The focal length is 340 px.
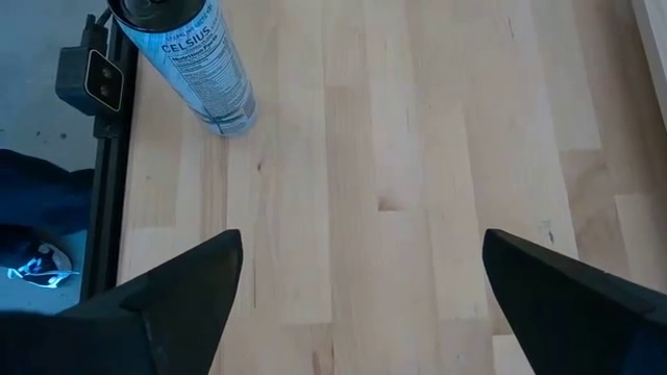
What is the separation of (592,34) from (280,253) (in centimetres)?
40.8

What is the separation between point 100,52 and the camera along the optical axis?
30.5 cm

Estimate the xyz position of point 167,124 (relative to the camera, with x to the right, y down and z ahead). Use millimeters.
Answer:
(-162, -63, 328)

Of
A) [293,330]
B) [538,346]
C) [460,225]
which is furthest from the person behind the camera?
[460,225]

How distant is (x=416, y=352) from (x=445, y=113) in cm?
22.9

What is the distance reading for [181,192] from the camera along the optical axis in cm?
31.4

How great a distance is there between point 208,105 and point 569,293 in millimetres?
252

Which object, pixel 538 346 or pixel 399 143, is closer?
pixel 538 346

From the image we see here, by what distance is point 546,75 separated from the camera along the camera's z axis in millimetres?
354

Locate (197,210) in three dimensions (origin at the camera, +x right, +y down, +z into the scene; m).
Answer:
(-0.126, 0.020, 0.311)

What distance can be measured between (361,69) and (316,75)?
0.153ft

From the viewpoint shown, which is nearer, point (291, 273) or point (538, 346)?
point (538, 346)

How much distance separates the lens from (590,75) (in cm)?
35.6

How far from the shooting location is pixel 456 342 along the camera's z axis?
296 millimetres

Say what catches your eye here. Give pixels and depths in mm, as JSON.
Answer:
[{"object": "slim blue-and-silver can", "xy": [193, 58], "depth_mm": 200}]

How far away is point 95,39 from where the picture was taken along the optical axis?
303mm

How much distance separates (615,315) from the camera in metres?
0.063

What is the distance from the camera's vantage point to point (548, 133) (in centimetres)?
34.1
